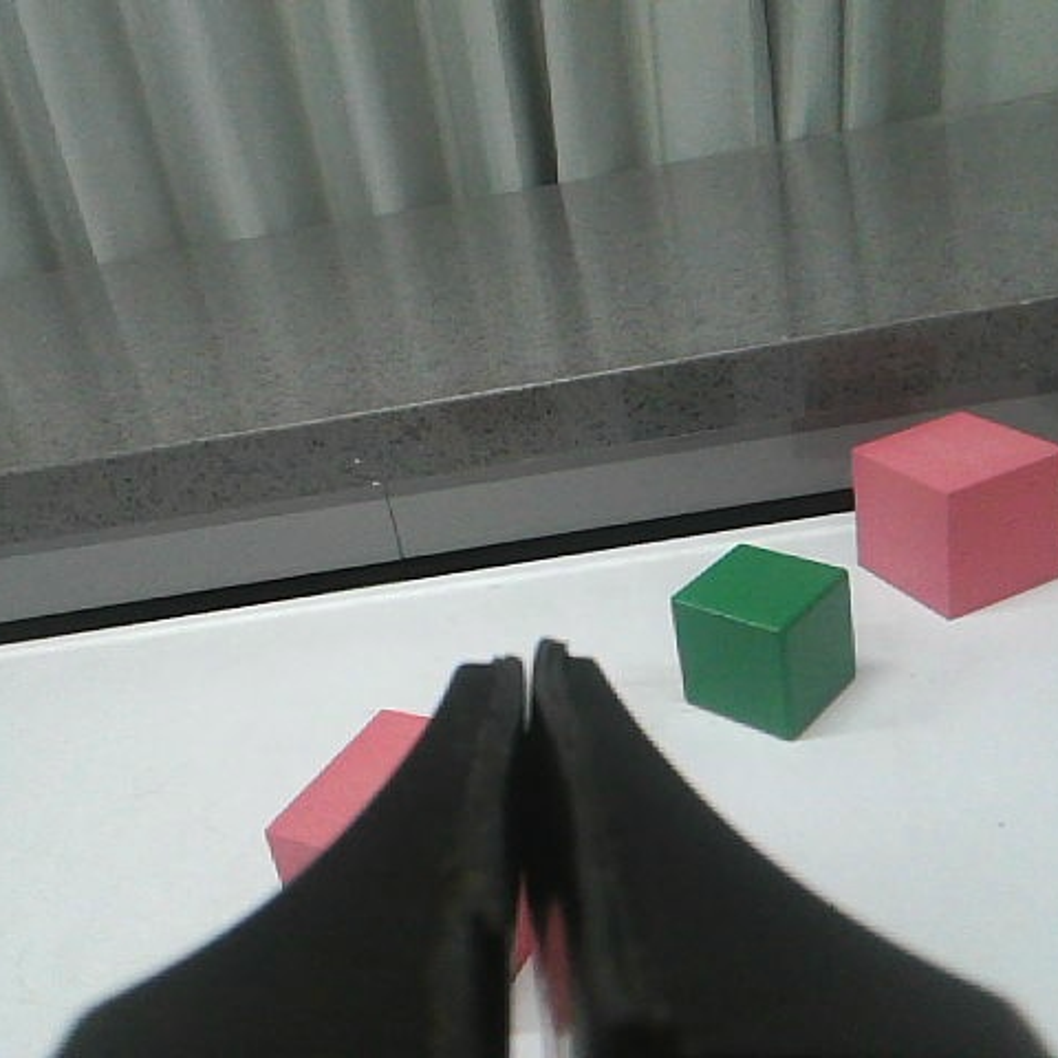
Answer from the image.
Operator: If the pink cube at (959, 494) were turned to face away from the green cube at (765, 638), which way would it face in the image, right or left?
Robot: right
Operator: Suppose I mirror this picture across its vertical axis. Would the pink cube at (959, 494) then appear on the left or right?
Robot: left
